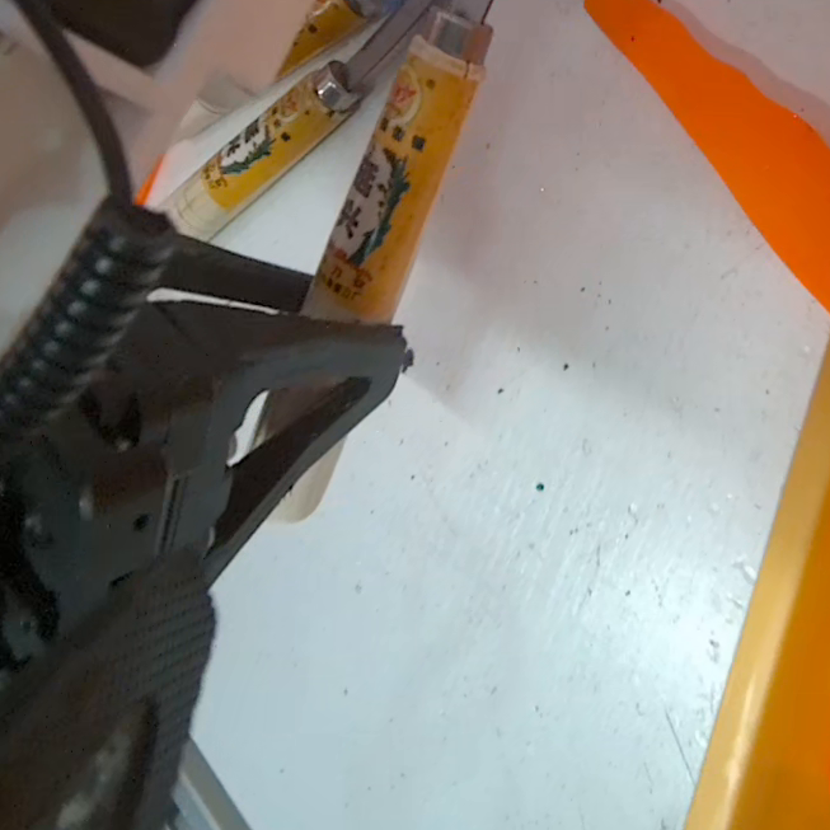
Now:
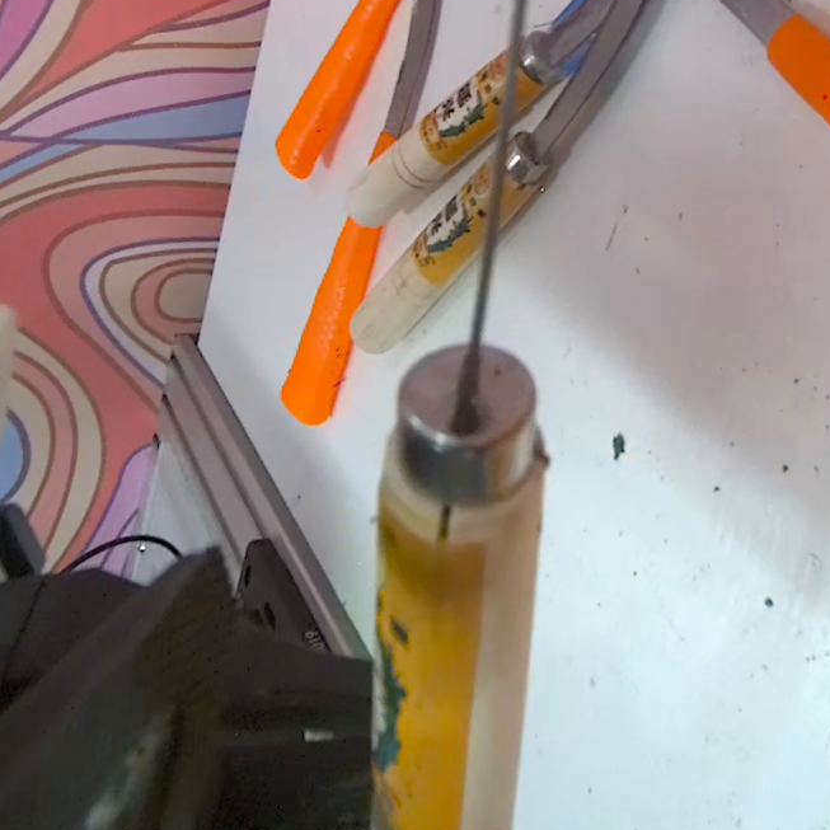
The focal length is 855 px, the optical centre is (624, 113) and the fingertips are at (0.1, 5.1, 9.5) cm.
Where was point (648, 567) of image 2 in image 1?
[426, 470]
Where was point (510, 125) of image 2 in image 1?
[324, 53]
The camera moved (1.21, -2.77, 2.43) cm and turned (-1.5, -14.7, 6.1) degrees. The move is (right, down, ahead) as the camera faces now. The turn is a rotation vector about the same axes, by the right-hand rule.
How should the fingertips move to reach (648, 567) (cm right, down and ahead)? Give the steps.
Same point in image 1: (426, 470)
Lens distortion: small
Without the rotation = (426, 470) rotated by (1.5, 14.7, -6.1) degrees = (686, 444)
Shift in y = 444 - 567 = -123 px
Pixels from centre = 444 - 113 = 331 px
Depth = (focal length * move down - pixels from centre * move ahead) / shift = (855 * (-2.77) - 331 * 2.43) / (-123) = (-2368.35 - 804.33) / (-123) = -3172.68 / (-123) = 25.8 cm
Right of the camera ≈ 0.7 cm
Down from the camera ≈ 12.8 cm
Offset = (right, down, depth) - fingertips = (0.7, 12.8, 25.8) - (0.1, 5.1, 9.5) = (0.6, 7.7, 16.3) cm
Is that point where the fingertips would close? no
